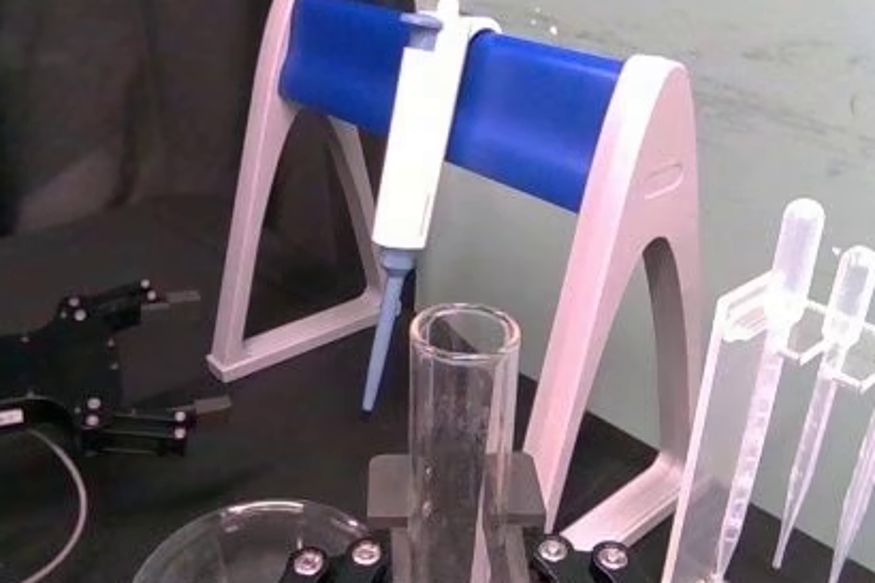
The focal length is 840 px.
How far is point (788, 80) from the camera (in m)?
0.70
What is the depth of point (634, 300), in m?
0.90
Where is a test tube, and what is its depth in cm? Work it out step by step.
Location: (470, 496)
Opposite edges: (413, 477), (507, 479)
Apparent span = √((507 - 413)² + (479 - 477)²) = 94 px
True span ≈ 1.6 cm
Depth = focal length × true span / apparent span = 840 × 1.6 / 94 = 14.3 cm
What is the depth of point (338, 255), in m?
1.04
